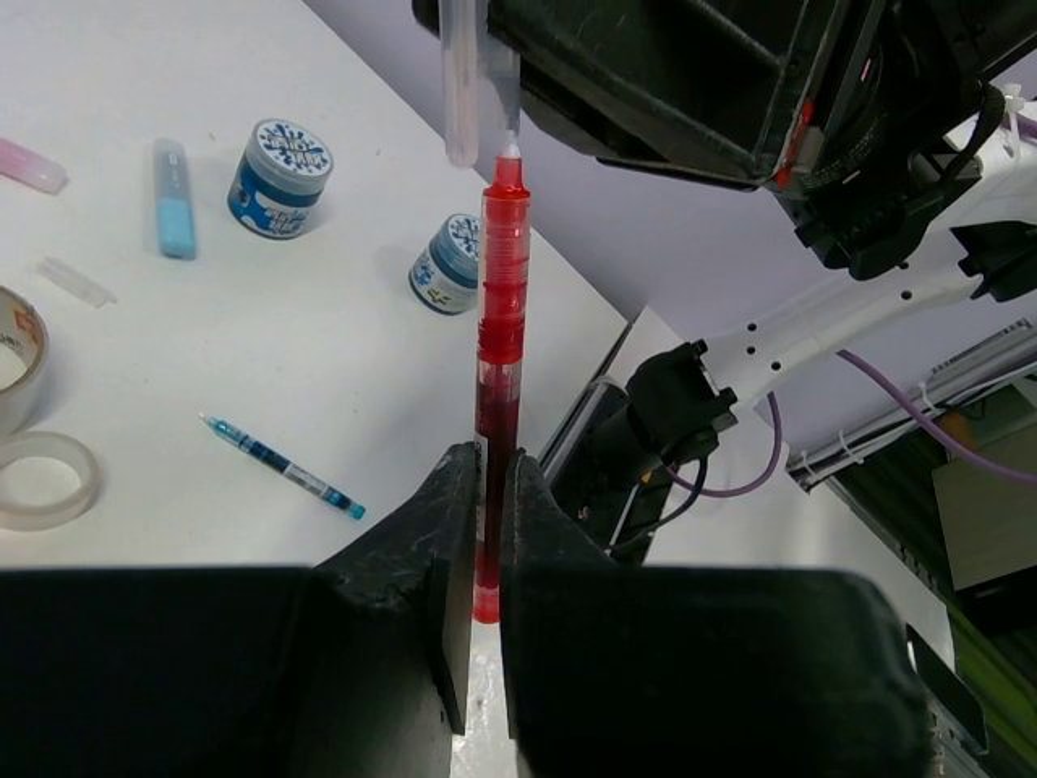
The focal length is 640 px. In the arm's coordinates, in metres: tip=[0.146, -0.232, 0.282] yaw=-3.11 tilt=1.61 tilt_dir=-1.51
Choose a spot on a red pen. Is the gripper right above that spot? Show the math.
Red pen: at (495, 375)
Spot straight below the gripper: (492, 466)
Offset right in the image ≈ -0.015 m
Offset up in the image ≈ 0.002 m
Image right, in the arm's axes = (cos(yaw), sin(yaw)) = (cos(-3.11), sin(-3.11)) = (-1.000, -0.032)
Image up, in the arm's axes = (-sin(yaw), cos(yaw)) = (0.032, -1.000)
Move = offset right × image right + offset up × image up = -0.015 × (-1.000, -0.032) + 0.002 × (0.032, -1.000) = (0.015, -0.002) m
New position = tip + move = (0.146, -0.232) + (0.015, -0.002) = (0.161, -0.234) m
Distance to move = √(0.015² + (-0.002)²) = 0.015 m
Lined up (within 0.02 m)? 0.015 < 0.02, so yes
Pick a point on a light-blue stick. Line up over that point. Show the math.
Light-blue stick: at (172, 218)
Spot straight below the gripper: (492, 466)
Offset right in the image ≈ -0.128 m
Offset up in the image ≈ 0.310 m
Image right, in the arm's axes = (cos(yaw), sin(yaw)) = (cos(-3.11), sin(-3.11)) = (-1.000, -0.032)
Image up, in the arm's axes = (-sin(yaw), cos(yaw)) = (0.032, -1.000)
Move = offset right × image right + offset up × image up = -0.128 × (-1.000, -0.032) + 0.310 × (0.032, -1.000) = (0.138, -0.306) m
New position = tip + move = (0.146, -0.232) + (0.138, -0.306) = (0.284, -0.538) m
Distance to move = √(0.138² + (-0.306)²) = 0.336 m
Lined up already (within 0.02 m)? 0.336 ≥ 0.02, so no
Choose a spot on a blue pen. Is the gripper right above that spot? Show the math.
Blue pen: at (284, 467)
Spot straight below the gripper: (492, 466)
Offset right in the image ≈ 0.002 m
Offset up in the image ≈ 0.155 m
Image right, in the arm's axes = (cos(yaw), sin(yaw)) = (cos(-3.11), sin(-3.11)) = (-1.000, -0.032)
Image up, in the arm's axes = (-sin(yaw), cos(yaw)) = (0.032, -1.000)
Move = offset right × image right + offset up × image up = 0.002 × (-1.000, -0.032) + 0.155 × (0.032, -1.000) = (0.003, -0.155) m
New position = tip + move = (0.146, -0.232) + (0.003, -0.155) = (0.149, -0.387) m
Distance to move = √(0.003² + (-0.155)²) = 0.155 m
Lined up (within 0.02 m)? 0.155 ≥ 0.02, so no
